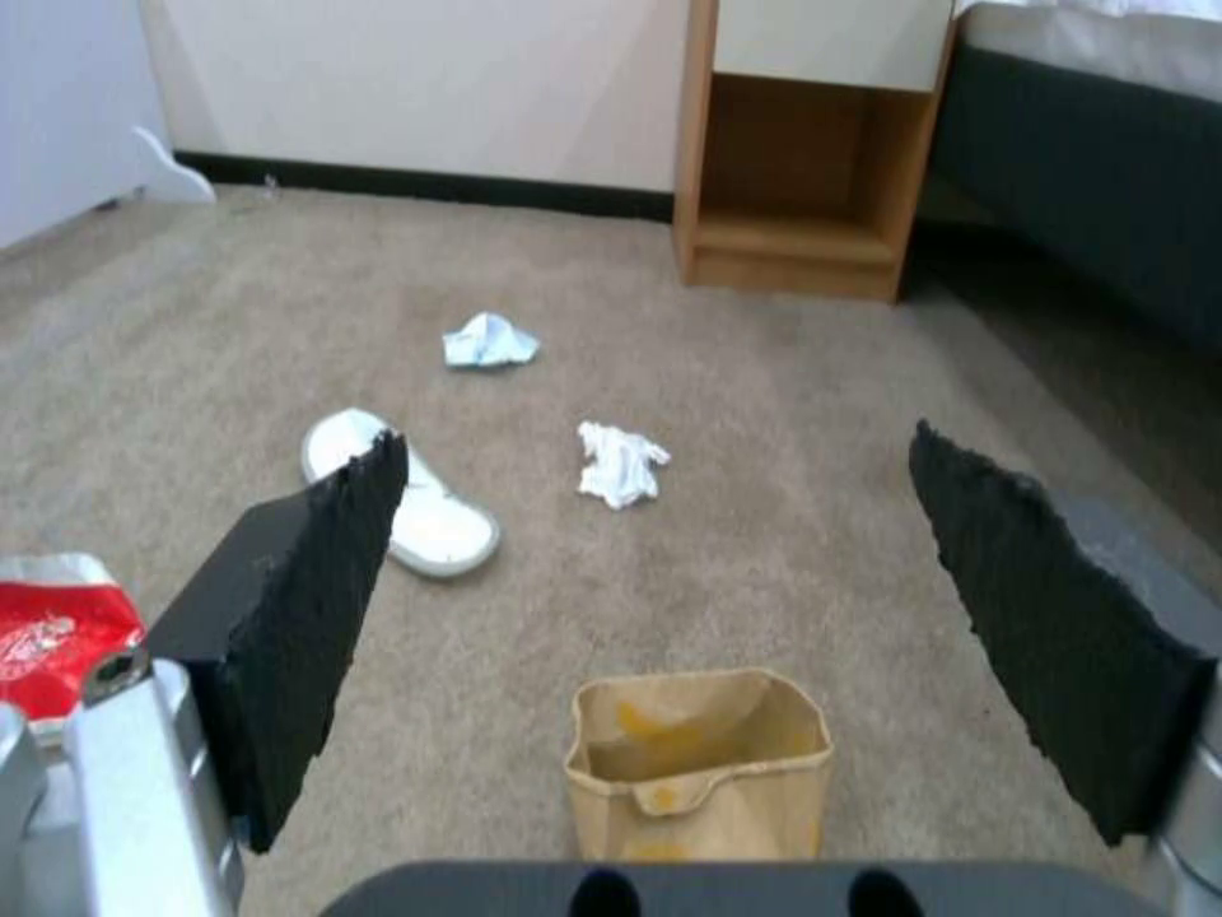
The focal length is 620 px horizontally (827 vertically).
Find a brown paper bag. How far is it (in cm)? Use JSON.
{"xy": [702, 766], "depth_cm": 44.2}
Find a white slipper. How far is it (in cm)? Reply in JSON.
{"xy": [443, 536], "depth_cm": 59.7}
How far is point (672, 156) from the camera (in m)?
1.389
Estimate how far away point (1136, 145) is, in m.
0.677
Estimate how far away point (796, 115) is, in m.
1.300
